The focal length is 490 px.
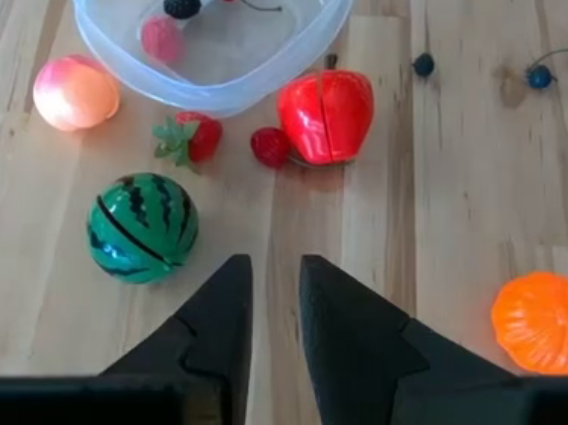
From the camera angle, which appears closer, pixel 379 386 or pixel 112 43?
pixel 379 386

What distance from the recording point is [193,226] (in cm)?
27.1

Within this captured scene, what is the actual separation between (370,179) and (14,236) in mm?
231

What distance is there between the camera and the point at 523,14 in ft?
1.180

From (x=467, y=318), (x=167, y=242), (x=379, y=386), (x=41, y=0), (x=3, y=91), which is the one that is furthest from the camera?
(x=41, y=0)

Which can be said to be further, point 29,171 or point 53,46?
point 53,46

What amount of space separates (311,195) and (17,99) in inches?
8.80

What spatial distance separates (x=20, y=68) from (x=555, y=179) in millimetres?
375

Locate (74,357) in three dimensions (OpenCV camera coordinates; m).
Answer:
(-0.122, 0.084, 0.277)

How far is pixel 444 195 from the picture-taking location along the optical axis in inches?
12.29

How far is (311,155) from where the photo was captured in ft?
0.963

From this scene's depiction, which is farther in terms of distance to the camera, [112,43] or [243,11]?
[243,11]

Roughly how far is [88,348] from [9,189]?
0.122m

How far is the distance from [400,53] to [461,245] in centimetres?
14.1

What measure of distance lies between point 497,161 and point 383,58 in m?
0.103

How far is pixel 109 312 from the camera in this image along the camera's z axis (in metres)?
0.286

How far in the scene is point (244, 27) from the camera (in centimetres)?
35.7

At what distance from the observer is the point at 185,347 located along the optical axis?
0.212 ft

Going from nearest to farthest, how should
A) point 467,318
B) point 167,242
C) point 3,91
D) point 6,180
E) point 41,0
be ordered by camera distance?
point 167,242, point 467,318, point 6,180, point 3,91, point 41,0

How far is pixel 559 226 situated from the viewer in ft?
1.004

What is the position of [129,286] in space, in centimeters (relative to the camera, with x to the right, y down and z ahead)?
(-9.4, 4.5, 29.1)

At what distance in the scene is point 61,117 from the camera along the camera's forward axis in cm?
30.3

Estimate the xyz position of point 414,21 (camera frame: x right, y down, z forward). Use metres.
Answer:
(0.093, -0.138, 0.358)
